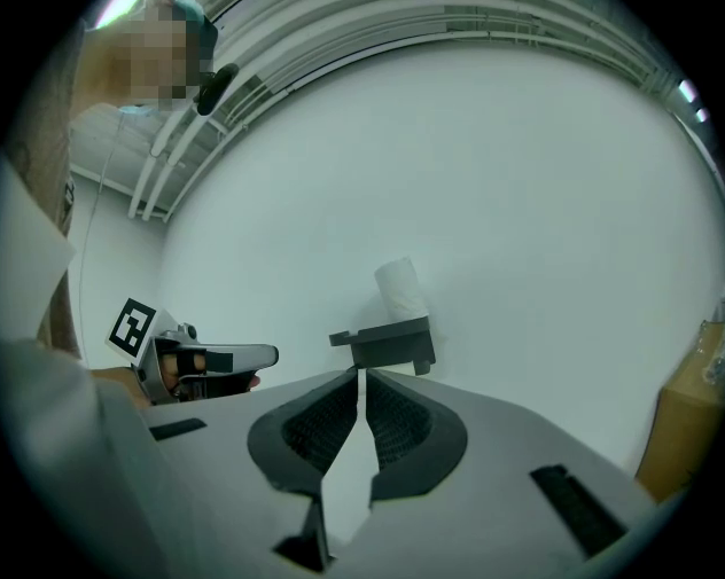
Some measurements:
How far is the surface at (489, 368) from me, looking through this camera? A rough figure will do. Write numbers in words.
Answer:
twenty-seven centimetres
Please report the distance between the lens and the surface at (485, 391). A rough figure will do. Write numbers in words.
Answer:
twenty-six centimetres
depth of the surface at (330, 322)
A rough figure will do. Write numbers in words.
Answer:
thirty-nine centimetres
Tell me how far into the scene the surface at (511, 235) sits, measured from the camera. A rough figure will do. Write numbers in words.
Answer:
twenty-nine centimetres
